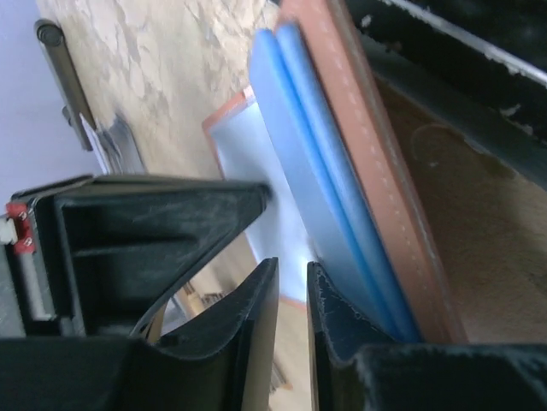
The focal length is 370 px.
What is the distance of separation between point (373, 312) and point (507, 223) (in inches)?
1.41

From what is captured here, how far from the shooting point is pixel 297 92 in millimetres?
80

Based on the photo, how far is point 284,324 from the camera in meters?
0.237

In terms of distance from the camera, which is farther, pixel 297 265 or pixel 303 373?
pixel 303 373

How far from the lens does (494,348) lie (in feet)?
0.103

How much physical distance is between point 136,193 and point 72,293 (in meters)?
0.048

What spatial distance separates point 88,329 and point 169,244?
0.159ft

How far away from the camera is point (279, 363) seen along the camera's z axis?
0.285 m

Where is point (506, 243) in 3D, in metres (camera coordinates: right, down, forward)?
(0.053, 0.009, 0.078)

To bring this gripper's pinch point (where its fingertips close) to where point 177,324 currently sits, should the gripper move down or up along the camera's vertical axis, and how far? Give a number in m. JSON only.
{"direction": "down", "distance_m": 0.149}

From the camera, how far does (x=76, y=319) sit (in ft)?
0.524

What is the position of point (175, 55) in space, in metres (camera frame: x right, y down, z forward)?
(-0.051, -0.079, 0.200)

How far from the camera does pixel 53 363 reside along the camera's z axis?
0.034m

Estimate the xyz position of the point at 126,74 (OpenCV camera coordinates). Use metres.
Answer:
(-0.116, -0.104, 0.304)

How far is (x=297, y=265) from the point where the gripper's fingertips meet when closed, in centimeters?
2.2

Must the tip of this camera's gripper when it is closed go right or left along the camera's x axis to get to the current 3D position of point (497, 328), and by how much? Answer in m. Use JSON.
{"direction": "right", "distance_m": 0.051}

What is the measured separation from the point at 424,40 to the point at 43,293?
0.522ft

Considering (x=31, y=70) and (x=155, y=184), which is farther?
(x=31, y=70)

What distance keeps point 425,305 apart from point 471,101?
0.139ft

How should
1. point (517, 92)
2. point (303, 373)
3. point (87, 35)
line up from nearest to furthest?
point (517, 92) < point (303, 373) < point (87, 35)

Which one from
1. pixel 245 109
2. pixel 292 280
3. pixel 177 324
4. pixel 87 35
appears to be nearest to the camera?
pixel 245 109

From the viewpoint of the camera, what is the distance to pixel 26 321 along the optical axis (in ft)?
0.509

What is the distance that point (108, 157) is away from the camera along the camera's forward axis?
1.238 ft

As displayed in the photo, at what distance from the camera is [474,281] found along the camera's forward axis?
90 mm

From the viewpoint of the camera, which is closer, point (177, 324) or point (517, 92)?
point (517, 92)

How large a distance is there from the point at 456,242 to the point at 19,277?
0.159 metres

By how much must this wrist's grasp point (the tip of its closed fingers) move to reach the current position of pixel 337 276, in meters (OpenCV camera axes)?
(0.009, -0.006, -0.049)
